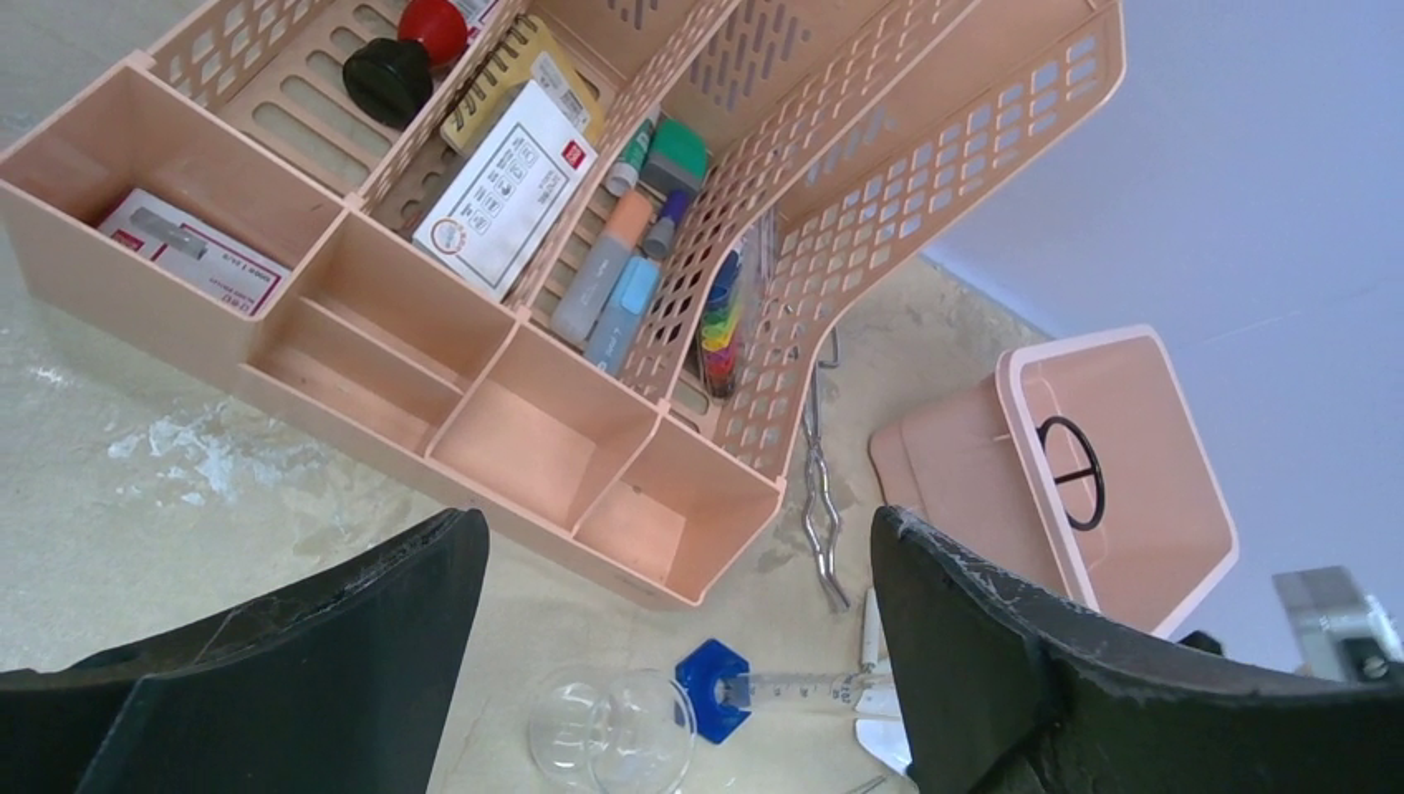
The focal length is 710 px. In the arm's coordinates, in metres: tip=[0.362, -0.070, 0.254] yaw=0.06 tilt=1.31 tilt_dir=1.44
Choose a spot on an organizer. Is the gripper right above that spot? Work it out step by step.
Organizer: pixel (656, 483)
Going straight down, the gripper lands at: (386, 628)
Error right in the picture ≈ 0.129 m
Error up in the picture ≈ 0.088 m
Picture right, in the arm's axes = (cos(yaw), sin(yaw)) = (cos(0.06), sin(0.06)) = (0.998, 0.060)
Picture up, in the arm's axes = (-sin(yaw), cos(yaw)) = (-0.060, 0.998)
Move = error right × picture right + error up × picture up = 0.129 × (0.998, 0.060) + 0.088 × (-0.060, 0.998) = (0.123, 0.096) m
Target = tip + move = (0.362, -0.070) + (0.123, 0.096) = (0.485, 0.026) m
Length of the move = √(0.123² + 0.096²) = 0.156 m
Lined up (within 0.02 m)? 0.156 ≥ 0.02, so no
